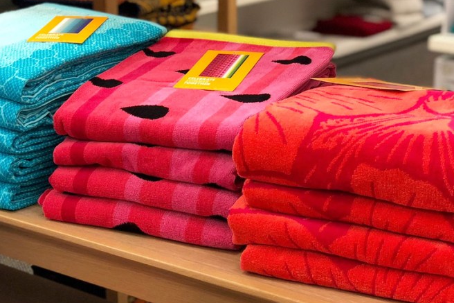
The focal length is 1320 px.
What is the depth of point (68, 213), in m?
1.69
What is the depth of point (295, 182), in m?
1.45
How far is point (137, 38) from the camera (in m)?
1.81
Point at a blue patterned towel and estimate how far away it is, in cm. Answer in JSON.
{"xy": [17, 57], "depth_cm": 171.4}
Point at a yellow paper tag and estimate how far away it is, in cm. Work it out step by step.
Location: (369, 83)
Edge pixels: (311, 78), (426, 89)
Size in pixels = sqrt((426 - 311)^2 + (89 - 78)^2) = 116 px
Actual size ≈ 13.9 cm
Depth = focal length * actual size / size in pixels = 1320 * 13.9 / 116 = 158.2 cm
